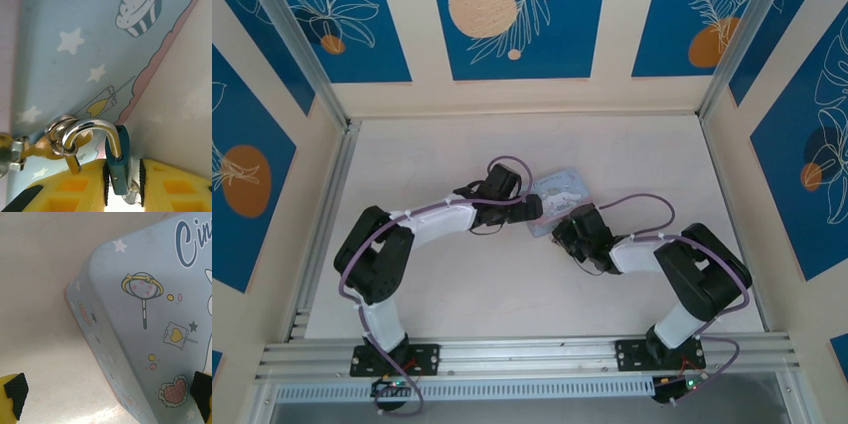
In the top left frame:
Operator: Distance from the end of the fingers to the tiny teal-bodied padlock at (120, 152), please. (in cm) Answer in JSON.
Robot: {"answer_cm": 2.3}
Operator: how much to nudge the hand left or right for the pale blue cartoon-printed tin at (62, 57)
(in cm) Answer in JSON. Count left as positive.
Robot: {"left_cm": 1.8}
